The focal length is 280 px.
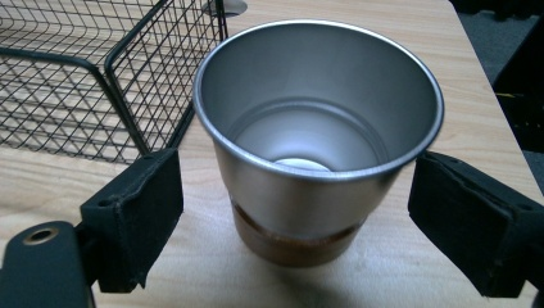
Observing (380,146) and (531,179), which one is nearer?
(380,146)

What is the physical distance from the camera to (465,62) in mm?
243

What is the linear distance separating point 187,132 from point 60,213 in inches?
3.31

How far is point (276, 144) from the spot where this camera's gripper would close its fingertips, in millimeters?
31

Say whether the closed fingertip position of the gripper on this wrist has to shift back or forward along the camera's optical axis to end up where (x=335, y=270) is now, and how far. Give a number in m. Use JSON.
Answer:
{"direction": "forward", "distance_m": 0.022}

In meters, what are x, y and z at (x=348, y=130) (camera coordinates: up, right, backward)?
(0.011, 0.035, -0.129)

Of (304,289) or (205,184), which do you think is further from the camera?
(205,184)

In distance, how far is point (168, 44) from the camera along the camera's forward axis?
0.842 feet

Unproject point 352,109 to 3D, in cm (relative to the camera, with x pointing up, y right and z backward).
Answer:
(2.0, 3.6, -12.4)

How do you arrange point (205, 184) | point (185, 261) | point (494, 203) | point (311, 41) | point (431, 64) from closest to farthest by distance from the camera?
point (494, 203), point (311, 41), point (185, 261), point (205, 184), point (431, 64)

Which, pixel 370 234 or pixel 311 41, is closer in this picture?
pixel 311 41

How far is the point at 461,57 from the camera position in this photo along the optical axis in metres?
0.25

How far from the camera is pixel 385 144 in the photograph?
113mm

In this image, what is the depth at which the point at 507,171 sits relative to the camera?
6.71 inches

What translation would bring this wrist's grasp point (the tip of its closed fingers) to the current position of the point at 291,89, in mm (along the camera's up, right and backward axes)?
(36, 0, -13)

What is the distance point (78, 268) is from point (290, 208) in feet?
0.17

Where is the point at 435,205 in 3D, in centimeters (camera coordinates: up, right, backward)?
(-1.5, 4.6, -7.8)

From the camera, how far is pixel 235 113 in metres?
0.12

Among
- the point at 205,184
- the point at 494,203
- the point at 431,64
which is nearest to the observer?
the point at 494,203

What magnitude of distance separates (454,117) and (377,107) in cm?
12.4

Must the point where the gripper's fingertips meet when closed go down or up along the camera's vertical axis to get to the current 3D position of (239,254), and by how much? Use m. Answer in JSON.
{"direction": "down", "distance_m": 0.044}

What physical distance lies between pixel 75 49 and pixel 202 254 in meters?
0.23

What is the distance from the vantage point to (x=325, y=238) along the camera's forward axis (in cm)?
10.9

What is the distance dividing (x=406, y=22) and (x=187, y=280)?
308mm

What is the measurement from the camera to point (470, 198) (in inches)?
2.61

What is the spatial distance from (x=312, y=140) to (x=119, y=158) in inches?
4.79

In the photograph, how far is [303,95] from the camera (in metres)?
0.13
